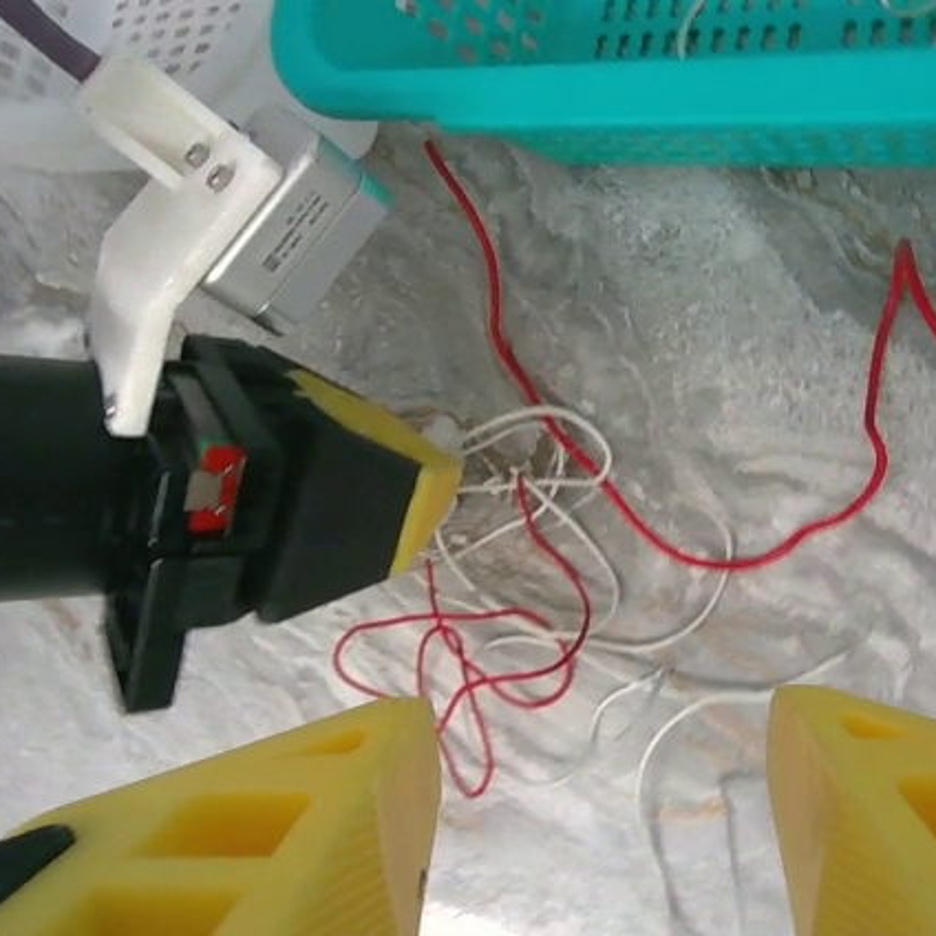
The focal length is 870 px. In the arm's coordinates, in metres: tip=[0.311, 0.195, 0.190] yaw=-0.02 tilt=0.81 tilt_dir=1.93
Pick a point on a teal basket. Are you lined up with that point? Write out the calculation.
Teal basket: pixel (508, 7)
Where the gripper would land if lowered vertically: (820, 687)
Gap right in the picture ≈ -0.079 m
Gap up in the picture ≈ 0.229 m
Picture right, in the arm's axes = (cos(yaw), sin(yaw)) = (cos(-0.02), sin(-0.02)) = (1.000, -0.020)
Picture up, in the arm's axes = (-sin(yaw), cos(yaw)) = (0.020, 1.000)
Move = gap right × picture right + gap up × picture up = -0.079 × (1.000, -0.020) + 0.229 × (0.020, 1.000) = (-0.074, 0.231) m
Goal = tip + move = (0.311, 0.195) + (-0.074, 0.231) = (0.237, 0.426) m
Length of the move = √((-0.074)² + 0.231²) = 0.243 m
Lined up (within 0.02 m)? 0.243 ≥ 0.02, so no
